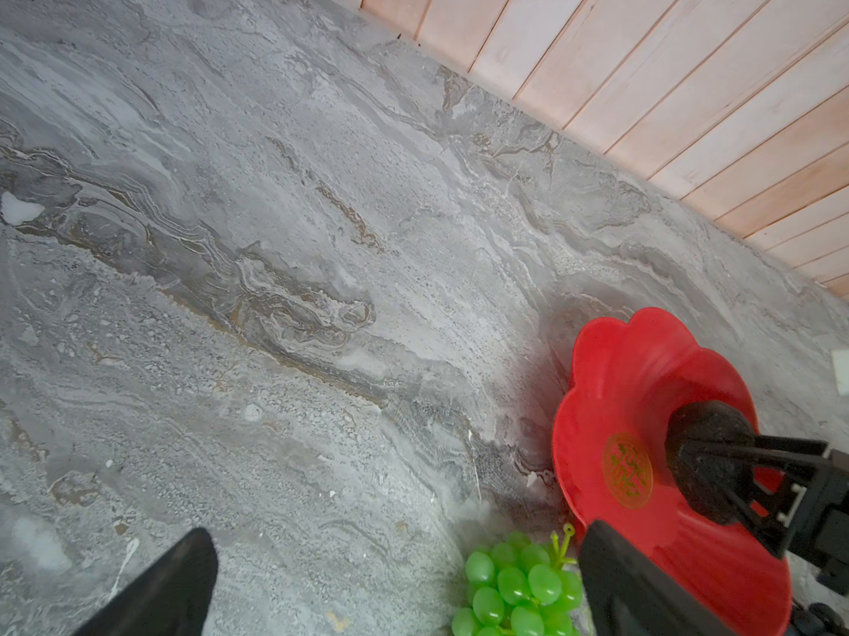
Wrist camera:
Operator: How far do the arm's fingertips sit from the red scalloped fruit bowl at <642, 369>?
Options: 344mm | 690mm
Robot: 344mm
